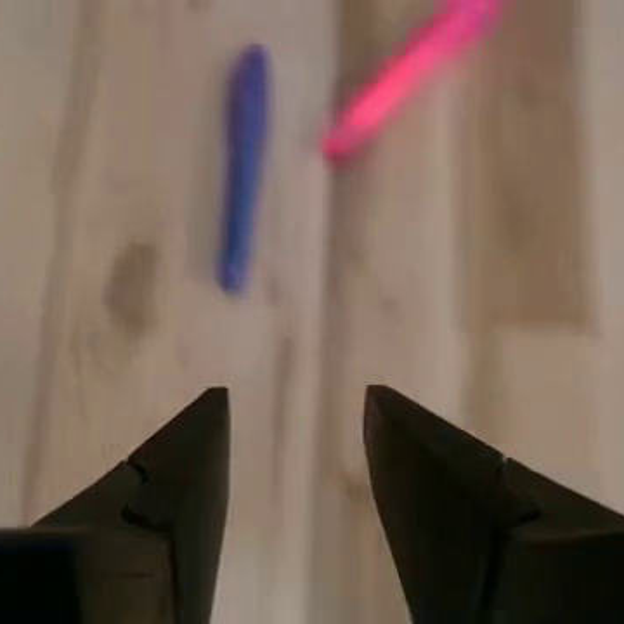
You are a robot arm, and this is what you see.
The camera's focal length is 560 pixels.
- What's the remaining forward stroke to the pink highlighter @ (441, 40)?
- 121 millimetres
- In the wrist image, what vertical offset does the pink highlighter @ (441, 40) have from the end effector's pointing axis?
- 76 millimetres up
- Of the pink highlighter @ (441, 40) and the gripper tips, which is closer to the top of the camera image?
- the pink highlighter @ (441, 40)
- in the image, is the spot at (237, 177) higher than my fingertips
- yes
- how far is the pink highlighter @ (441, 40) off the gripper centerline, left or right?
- 56 millimetres right
